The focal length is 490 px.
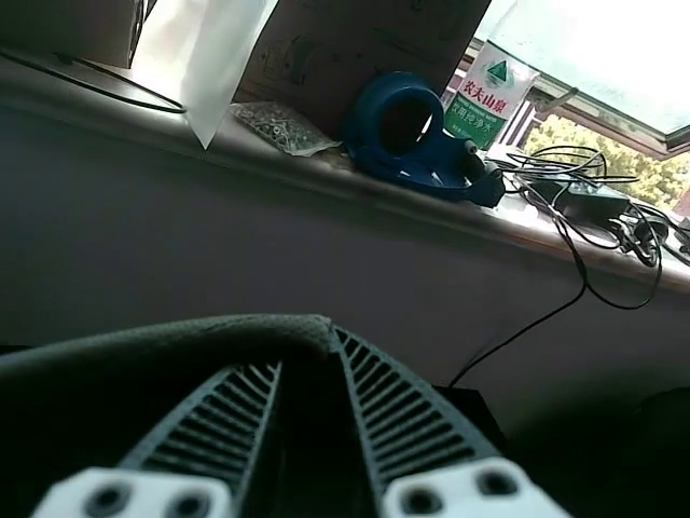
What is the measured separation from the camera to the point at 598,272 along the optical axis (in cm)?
57.2

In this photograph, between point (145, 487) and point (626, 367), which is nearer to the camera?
point (145, 487)

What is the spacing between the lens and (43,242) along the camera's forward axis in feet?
1.416

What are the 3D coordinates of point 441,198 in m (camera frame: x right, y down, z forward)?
(0.101, -0.053, 0.484)

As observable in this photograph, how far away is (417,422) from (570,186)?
57.3cm

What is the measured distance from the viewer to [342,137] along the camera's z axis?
48.1 cm

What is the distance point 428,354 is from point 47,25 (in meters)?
0.522

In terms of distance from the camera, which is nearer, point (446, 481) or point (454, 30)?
point (446, 481)

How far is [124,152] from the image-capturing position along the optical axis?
1.296 feet

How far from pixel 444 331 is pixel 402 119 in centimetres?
27.4

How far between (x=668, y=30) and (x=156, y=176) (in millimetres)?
785

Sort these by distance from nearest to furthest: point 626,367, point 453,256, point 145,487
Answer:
point 145,487 < point 453,256 < point 626,367

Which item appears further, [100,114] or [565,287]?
[565,287]

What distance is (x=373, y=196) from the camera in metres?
0.460

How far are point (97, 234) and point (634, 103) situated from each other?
0.849 meters

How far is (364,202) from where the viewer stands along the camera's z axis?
1.512 ft

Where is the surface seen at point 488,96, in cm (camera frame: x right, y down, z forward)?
(15.2, -15.7, 49.9)

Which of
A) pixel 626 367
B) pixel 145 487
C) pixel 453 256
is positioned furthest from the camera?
pixel 626 367

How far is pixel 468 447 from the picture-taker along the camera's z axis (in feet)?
0.288

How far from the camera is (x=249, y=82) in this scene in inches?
17.76

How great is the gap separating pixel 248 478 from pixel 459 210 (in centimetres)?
43.7

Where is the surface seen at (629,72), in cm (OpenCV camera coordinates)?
(46.8, -28.8, 79.2)

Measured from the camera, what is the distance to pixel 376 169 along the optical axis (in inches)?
17.88
